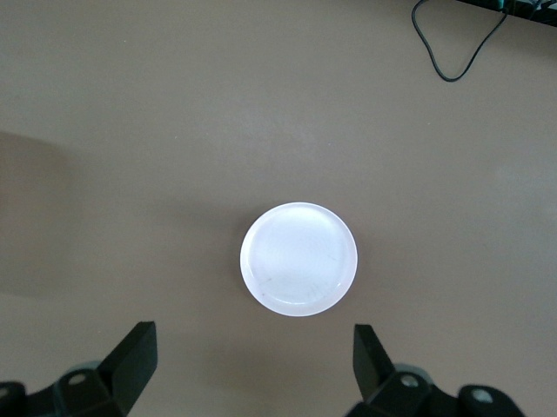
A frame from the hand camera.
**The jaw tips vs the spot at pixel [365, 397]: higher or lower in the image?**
higher

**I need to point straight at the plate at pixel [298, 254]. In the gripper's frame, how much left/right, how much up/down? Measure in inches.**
right: 1.7 inches and down: 2.2 inches

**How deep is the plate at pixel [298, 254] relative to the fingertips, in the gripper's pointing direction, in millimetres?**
374 millimetres

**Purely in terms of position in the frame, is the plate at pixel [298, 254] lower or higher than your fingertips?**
higher

